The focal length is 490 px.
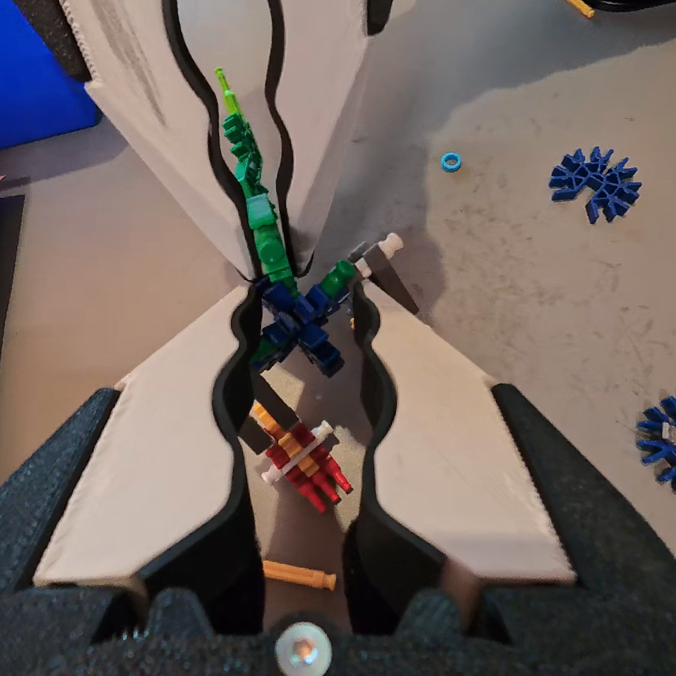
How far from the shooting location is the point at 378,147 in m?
0.255

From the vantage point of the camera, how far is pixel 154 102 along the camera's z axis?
107mm

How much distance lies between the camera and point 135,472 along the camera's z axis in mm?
75

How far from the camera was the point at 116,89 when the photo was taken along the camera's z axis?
104 mm

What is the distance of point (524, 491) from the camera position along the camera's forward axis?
0.245ft

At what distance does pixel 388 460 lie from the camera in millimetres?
79

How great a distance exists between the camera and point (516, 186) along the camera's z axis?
0.794 feet

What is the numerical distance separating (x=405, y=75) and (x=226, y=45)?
0.353ft

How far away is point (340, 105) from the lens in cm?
11.3

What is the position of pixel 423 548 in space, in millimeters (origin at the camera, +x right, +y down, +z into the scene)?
(11, 28, 67)

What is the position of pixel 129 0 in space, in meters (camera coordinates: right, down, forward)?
(-0.042, -0.067, 0.096)

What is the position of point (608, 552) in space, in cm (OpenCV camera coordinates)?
(3.6, 2.8, 6.7)

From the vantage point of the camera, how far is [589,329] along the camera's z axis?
0.711 feet
